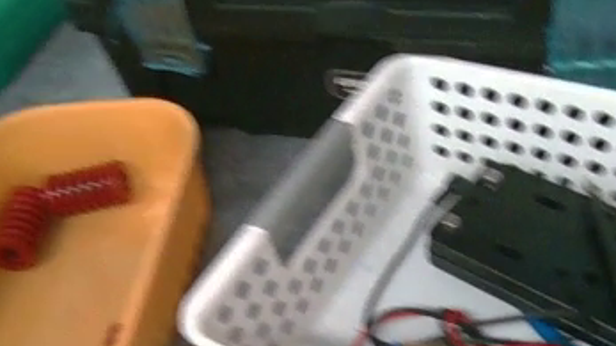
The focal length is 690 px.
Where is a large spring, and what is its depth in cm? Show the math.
Location: (23, 219)
Opposite edges: (8, 268), (35, 187)
Size in pixels = √((35 - 8)² + (268 - 187)²) = 85 px
Actual size ≈ 5.5 cm
Distance = focal length · actual size / size in pixels = 690 · 5.5 / 85 = 44.6 cm
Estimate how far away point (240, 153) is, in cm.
47.5
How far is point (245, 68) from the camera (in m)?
0.422
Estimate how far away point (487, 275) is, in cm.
34.7
